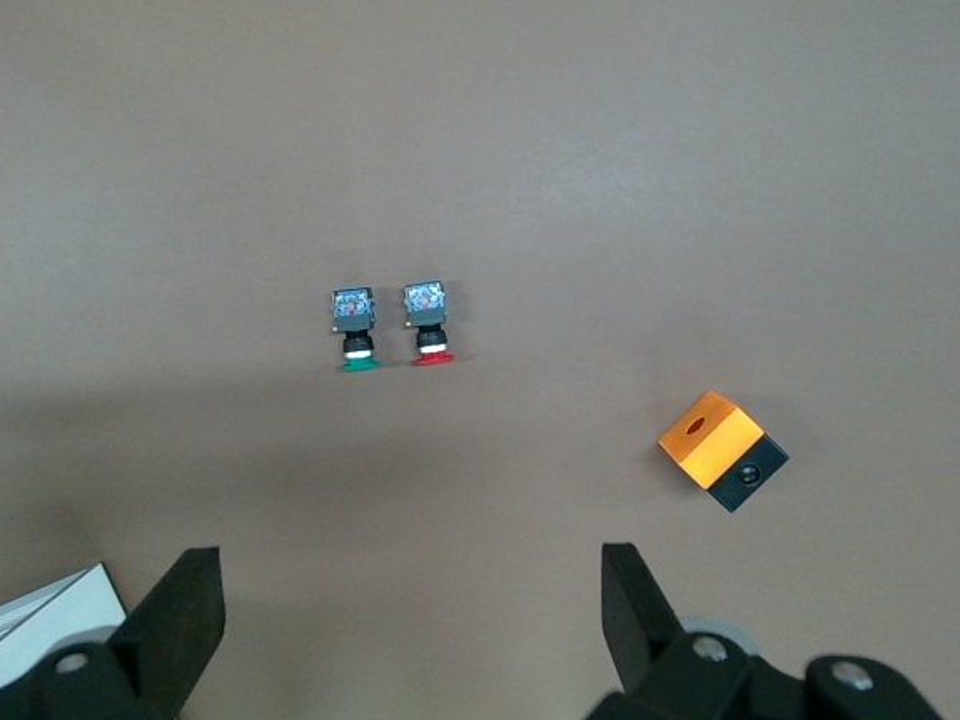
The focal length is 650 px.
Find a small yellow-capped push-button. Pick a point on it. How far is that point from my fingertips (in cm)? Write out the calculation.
Where the fingertips would meet: at (411, 557), depth ≈ 16.4 cm
Small yellow-capped push-button: at (715, 443), depth ≈ 55.6 cm
Forward = object depth − fingertip depth = 55.6 − 16.4 = 39.2 cm
Right of the fingertips ≈ 23.6 cm
Down from the fingertips ≈ 4.5 cm
Distance = √(forward² + right² + down²) = √(39.2² + 23.6² + 4.5²) = 46.0 cm
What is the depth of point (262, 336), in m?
0.646
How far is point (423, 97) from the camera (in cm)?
61.4
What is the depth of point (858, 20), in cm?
58.7
